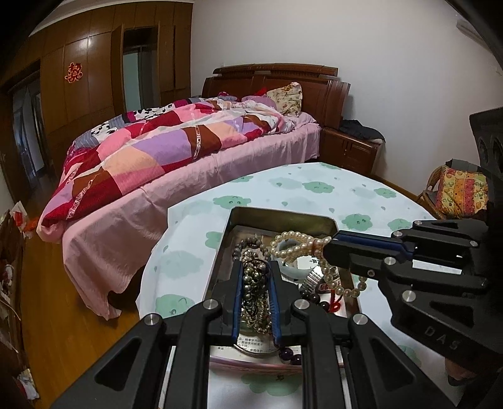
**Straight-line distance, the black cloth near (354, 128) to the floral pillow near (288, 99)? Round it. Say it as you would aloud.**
sixty-five centimetres

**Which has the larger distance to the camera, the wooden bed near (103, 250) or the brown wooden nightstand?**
the brown wooden nightstand

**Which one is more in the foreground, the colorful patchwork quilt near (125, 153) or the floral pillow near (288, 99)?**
the colorful patchwork quilt

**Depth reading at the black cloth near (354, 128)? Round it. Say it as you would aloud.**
one hundred forty-two centimetres

